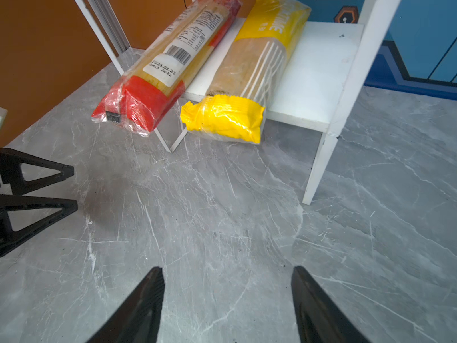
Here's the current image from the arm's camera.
Along the approach direction, how far is the yellow bag seen at x=230, y=119 past the fingertips? Roughly is fine.

4 inches

What's the gripper-frame vertical offset between the gripper's line and the yellow bag seen at x=230, y=119? Roughly is fine.

2 inches up

